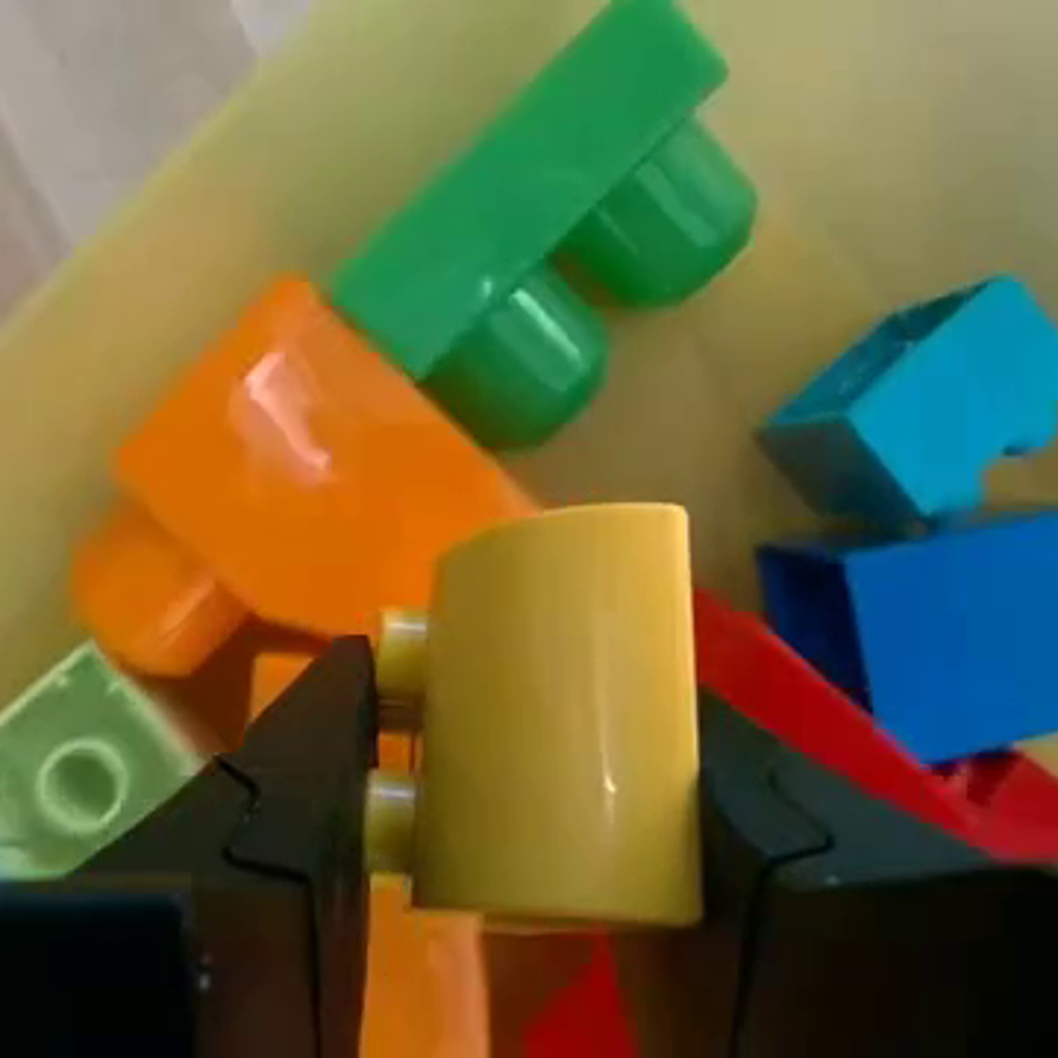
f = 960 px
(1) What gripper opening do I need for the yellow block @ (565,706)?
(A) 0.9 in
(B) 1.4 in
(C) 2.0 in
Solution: A
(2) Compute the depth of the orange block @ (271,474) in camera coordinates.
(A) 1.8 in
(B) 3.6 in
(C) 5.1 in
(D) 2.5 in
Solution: C
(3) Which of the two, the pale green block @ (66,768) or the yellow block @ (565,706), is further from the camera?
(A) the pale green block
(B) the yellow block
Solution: A
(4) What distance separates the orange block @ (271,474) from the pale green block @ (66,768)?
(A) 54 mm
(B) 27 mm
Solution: A
